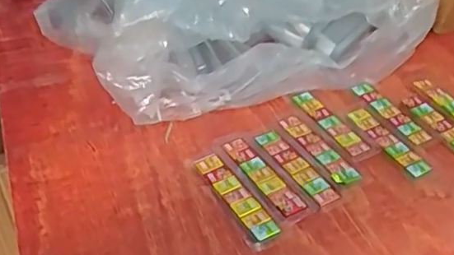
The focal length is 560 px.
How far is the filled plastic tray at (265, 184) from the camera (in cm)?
57.0
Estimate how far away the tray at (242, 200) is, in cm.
54.9
